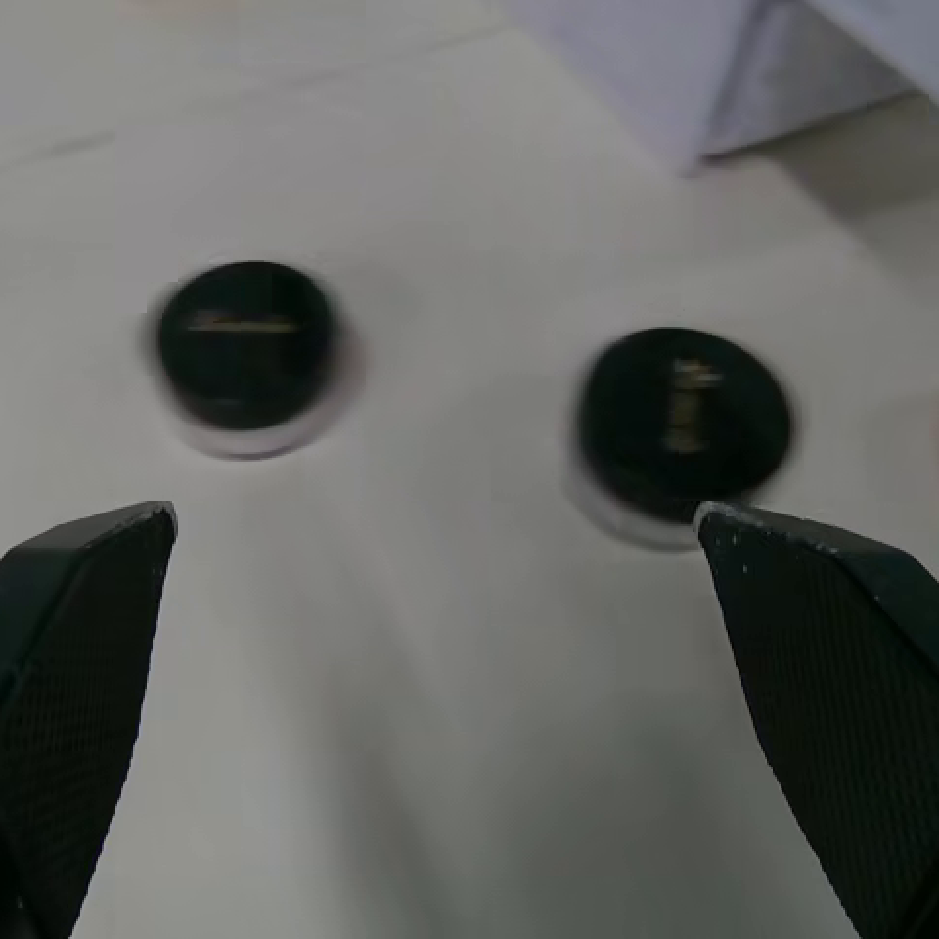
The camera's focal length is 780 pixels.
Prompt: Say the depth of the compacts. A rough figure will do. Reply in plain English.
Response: It's about 212 mm away.

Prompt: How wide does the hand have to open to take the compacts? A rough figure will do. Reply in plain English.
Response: Approximately 50 mm.

